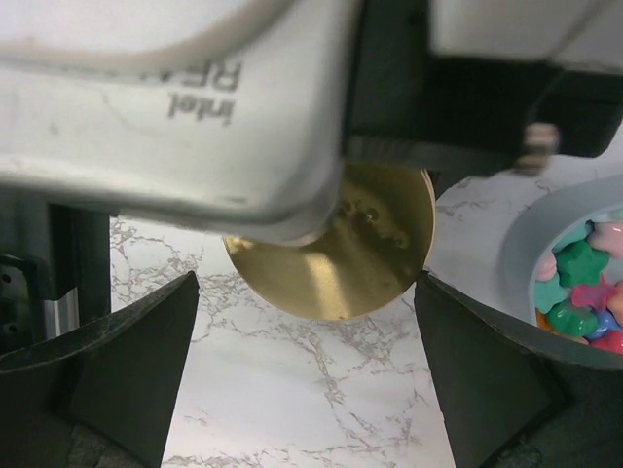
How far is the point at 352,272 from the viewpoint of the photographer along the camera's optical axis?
0.148 m

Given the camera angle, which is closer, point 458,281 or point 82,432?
point 82,432

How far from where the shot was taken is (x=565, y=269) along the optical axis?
0.613 feet

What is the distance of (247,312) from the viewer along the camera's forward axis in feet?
0.796

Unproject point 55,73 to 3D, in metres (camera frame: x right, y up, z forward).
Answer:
(-0.021, 0.013, 0.031)

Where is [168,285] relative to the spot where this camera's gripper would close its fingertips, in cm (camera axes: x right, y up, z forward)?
(-4.9, 0.3, -1.2)

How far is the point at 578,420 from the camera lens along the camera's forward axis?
6.0 centimetres

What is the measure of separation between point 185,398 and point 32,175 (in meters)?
0.281

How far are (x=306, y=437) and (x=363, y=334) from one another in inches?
3.86

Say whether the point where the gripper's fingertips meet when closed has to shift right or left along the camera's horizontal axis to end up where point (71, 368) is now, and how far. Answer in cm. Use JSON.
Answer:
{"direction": "left", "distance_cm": 4.4}

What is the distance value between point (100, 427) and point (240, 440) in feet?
0.755

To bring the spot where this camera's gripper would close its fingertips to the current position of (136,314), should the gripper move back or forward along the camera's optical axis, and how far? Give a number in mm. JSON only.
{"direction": "back", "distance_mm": 43}

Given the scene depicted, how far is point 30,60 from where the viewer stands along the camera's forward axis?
1.20 inches

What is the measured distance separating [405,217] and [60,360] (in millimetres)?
110

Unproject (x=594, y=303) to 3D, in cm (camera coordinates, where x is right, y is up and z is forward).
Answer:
(14.8, -3.6, 19.6)

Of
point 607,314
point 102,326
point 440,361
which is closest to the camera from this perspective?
point 102,326

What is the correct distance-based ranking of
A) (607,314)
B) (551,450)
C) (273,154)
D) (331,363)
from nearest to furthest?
(273,154) → (551,450) → (607,314) → (331,363)

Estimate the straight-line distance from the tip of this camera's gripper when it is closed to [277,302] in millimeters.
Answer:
15

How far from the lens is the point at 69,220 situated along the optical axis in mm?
249

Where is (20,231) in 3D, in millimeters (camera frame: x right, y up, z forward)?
(-187, 2, 244)

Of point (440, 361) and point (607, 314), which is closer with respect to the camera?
point (440, 361)

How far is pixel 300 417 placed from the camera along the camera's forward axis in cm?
26.8

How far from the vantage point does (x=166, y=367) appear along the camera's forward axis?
0.388 ft

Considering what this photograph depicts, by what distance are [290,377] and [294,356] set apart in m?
0.018

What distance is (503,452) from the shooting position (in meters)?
0.083

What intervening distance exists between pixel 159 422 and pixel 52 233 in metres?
0.187

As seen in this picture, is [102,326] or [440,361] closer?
[102,326]
